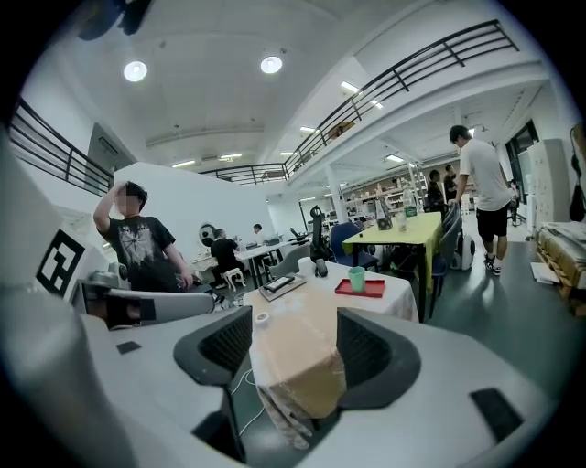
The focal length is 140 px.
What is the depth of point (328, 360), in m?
0.271
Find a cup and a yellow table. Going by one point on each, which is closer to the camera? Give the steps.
Cup: pixel (357, 278), depth ≈ 48.1 cm
Yellow table: pixel (411, 228), depth ≈ 82.0 cm
Compare the depths: 48.1 < 82.0
Answer: cup
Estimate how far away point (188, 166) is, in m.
4.453
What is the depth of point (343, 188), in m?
3.748
